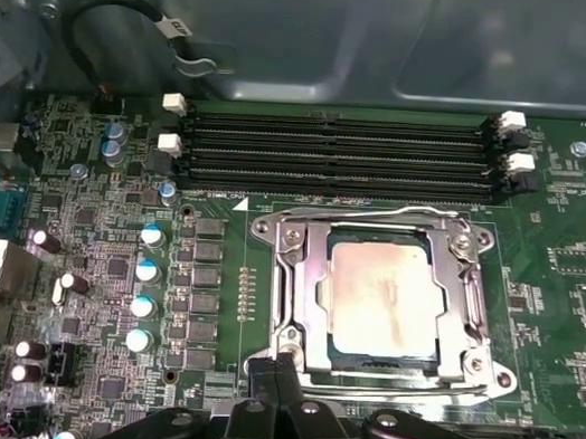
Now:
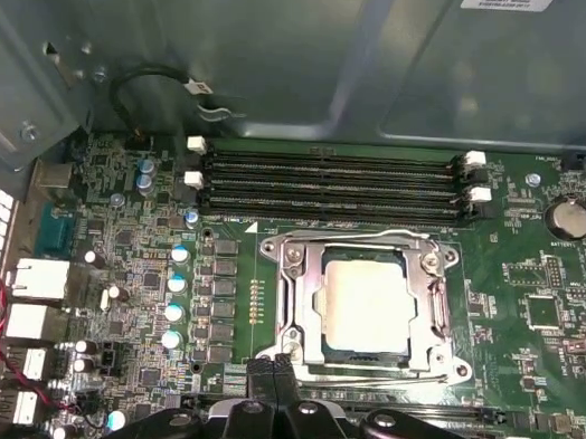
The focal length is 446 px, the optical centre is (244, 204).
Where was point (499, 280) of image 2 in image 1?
[544, 268]
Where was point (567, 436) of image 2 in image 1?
out of view
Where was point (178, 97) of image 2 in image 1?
[152, 46]
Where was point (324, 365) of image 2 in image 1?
[331, 373]
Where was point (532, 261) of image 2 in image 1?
[584, 246]
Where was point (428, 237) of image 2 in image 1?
[457, 215]
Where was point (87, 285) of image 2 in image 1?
[37, 273]
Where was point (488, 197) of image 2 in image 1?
[530, 164]
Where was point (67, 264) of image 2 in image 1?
[4, 243]
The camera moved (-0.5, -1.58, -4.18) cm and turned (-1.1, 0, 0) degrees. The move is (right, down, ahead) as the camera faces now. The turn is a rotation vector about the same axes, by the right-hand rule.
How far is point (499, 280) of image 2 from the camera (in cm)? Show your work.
In image 1: (544, 268)
Lens distortion: small
Without the rotation = (544, 268) rotated by (1.1, 0, 0) degrees = (543, 259)
Disparity in x = 543 - 499 = 44 px
Pixels from centre = 543 - 244 = 299 px
Depth = (focal length * move right - pixels from centre * move ahead) / disparity = (446 * (-0.5) - 299 * (-4.18)) / 44 = (-223 - (-1249.82)) / 44 = 1026.82 / 44 = 23.3 cm
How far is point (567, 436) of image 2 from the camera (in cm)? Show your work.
In image 1: out of view, so can't triangulate
Depth by eye: about 20.2 cm
